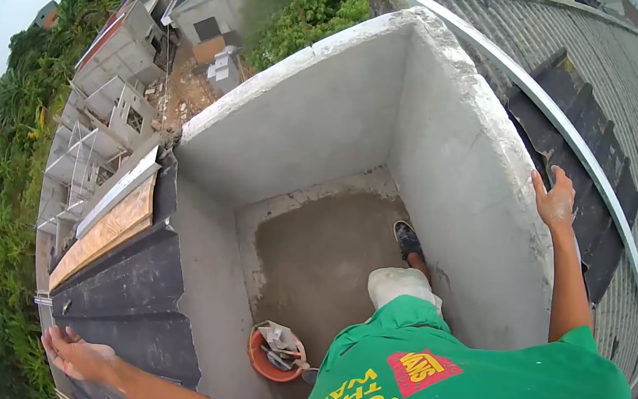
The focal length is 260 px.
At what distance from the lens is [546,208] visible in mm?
319

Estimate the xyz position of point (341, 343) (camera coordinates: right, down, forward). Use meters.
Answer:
(0.047, 0.316, 0.506)

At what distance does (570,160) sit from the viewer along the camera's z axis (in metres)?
0.639

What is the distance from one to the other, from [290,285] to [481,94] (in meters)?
1.215

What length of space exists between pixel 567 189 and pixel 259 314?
1.404 meters

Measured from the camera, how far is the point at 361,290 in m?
1.252

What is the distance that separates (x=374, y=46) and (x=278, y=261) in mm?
1131

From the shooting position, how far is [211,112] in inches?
30.18

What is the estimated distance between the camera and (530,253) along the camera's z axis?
0.387m

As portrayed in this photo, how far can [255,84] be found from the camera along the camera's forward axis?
72.0 cm

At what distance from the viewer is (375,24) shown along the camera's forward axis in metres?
0.612

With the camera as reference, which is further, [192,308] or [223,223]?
[223,223]

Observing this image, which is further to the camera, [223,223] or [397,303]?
[223,223]

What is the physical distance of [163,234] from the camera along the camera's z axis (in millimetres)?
695

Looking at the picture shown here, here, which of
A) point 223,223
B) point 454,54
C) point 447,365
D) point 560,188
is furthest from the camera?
point 223,223

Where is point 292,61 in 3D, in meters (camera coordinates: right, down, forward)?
(-0.081, -0.406, 0.690)

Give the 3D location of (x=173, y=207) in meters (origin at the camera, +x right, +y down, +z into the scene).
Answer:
(-0.456, 0.029, 0.723)

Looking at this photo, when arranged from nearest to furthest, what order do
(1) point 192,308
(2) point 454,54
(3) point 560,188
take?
(3) point 560,188, (2) point 454,54, (1) point 192,308

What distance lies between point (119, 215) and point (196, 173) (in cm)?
38.1

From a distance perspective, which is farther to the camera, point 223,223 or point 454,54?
point 223,223

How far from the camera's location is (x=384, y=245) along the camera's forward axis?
1290 millimetres

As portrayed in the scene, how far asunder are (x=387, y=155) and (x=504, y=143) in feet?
2.904

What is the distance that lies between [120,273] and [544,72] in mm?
1977
